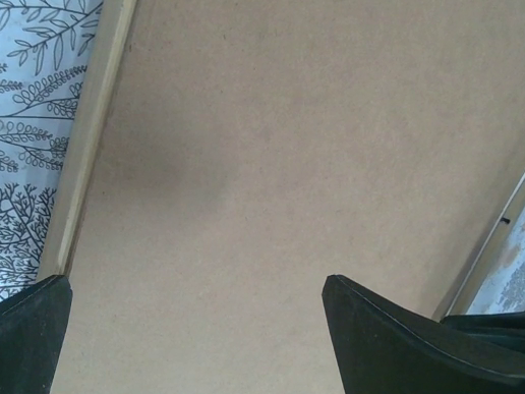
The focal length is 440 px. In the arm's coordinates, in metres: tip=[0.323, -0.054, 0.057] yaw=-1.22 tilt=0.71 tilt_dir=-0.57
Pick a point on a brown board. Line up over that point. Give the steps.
Brown board: pixel (337, 105)
Going straight down, the gripper lands at: (145, 233)
Gap right in the image ≈ 0.102 m
Gap up in the image ≈ 0.040 m
Image right, in the arm's axes = (cos(yaw), sin(yaw)) = (cos(-1.22), sin(-1.22)) = (0.344, -0.939)
Image up, in the arm's axes = (-sin(yaw), cos(yaw)) = (0.939, 0.344)
Move = gap right × image right + gap up × image up = 0.102 × (0.344, -0.939) + 0.040 × (0.939, 0.344) = (0.073, -0.082) m
New position = tip + move = (0.323, -0.054) + (0.073, -0.082) = (0.396, -0.136) m
Distance to move = √(0.073² + (-0.082)²) = 0.110 m
Lined up to begin with (within 0.02 m)? 0.110 ≥ 0.02, so no
